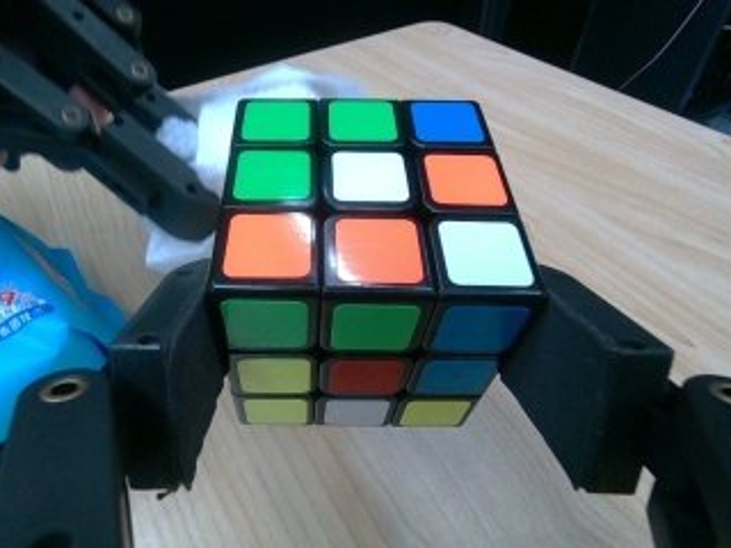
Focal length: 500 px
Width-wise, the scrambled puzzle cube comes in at 5.0 centimeters.
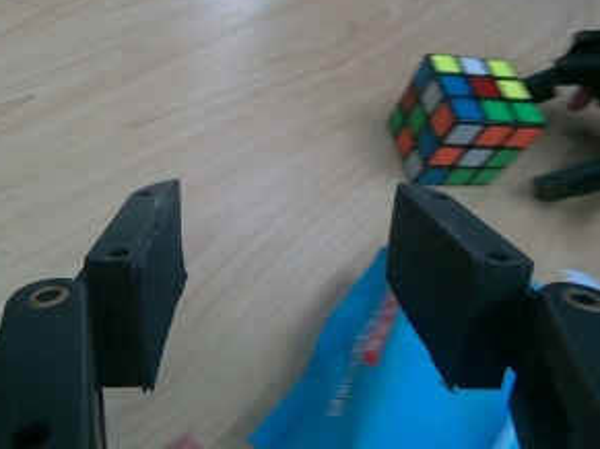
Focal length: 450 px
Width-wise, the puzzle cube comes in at 8.6 centimeters.
